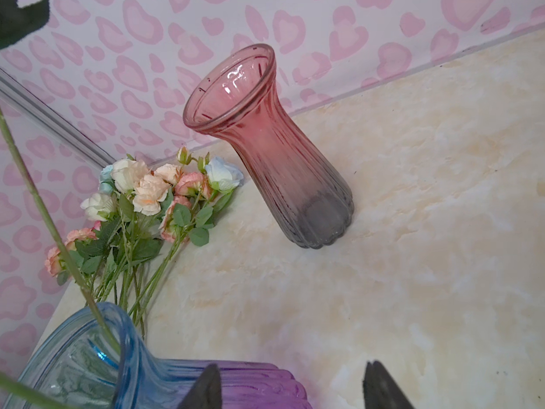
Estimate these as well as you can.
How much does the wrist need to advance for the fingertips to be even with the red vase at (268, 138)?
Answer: Approximately 21.2 centimetres.
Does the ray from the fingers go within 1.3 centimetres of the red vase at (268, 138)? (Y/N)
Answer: N.
